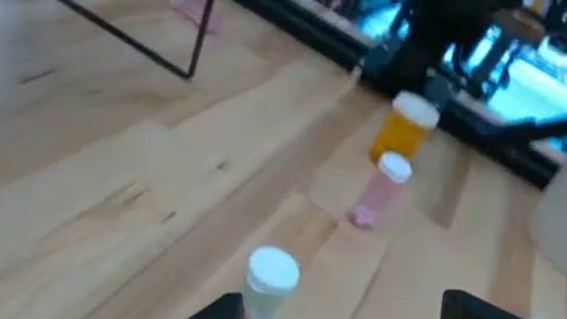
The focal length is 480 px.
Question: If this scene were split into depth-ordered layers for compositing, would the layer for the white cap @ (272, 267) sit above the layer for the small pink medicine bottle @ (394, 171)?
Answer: yes

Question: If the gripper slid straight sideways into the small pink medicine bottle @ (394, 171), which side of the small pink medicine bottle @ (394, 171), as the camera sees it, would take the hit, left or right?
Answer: left

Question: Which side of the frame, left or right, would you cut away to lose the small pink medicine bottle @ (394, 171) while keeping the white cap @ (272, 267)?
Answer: right

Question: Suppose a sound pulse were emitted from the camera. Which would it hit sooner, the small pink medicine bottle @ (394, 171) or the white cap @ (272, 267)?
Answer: the white cap

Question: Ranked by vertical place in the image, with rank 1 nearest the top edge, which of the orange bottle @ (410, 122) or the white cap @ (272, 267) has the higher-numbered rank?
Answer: the white cap

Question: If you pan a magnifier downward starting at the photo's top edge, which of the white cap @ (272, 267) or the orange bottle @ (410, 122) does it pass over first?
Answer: the orange bottle

